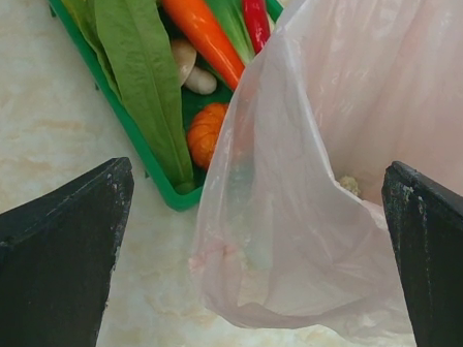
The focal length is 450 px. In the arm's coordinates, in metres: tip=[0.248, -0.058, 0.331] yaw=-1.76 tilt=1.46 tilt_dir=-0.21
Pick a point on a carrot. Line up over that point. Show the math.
Carrot: at (183, 3)
Spot straight below the gripper: (203, 288)
Offset right in the picture ≈ -0.035 m
Offset up in the picture ≈ 0.301 m
Picture right, in the arm's axes = (cos(yaw), sin(yaw)) = (cos(-1.76), sin(-1.76)) = (-0.188, -0.982)
Picture up, in the arm's axes = (-sin(yaw), cos(yaw)) = (0.982, -0.188)
Move = offset right × picture right + offset up × picture up = -0.035 × (-0.188, -0.982) + 0.301 × (0.982, -0.188) = (0.302, -0.022) m
Target = tip + move = (0.248, -0.058) + (0.302, -0.022) = (0.550, -0.080) m
Distance to move = √(0.302² + (-0.022)²) = 0.303 m
Lined up already (within 0.02 m)? 0.303 ≥ 0.02, so no
